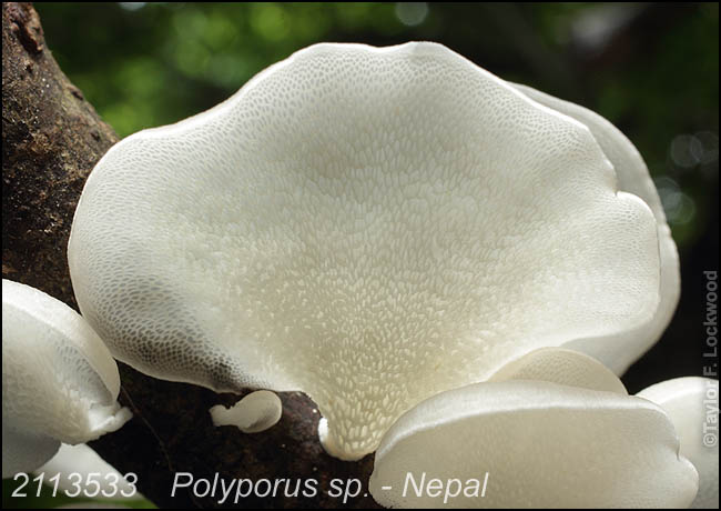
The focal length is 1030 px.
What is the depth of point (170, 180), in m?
0.13
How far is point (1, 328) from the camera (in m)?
0.12
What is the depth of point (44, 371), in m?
0.12
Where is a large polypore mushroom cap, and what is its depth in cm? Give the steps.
Position in the image: (357, 234)
Opposite edges: (69, 252), (655, 221)
Apparent size = √((655 - 69)² + (252 - 221)²) = 587 px
Real size ≈ 7.8 cm
Distance from the camera = focal length · real size / apparent size = 1030 · 7.8 / 587 = 13.7 cm
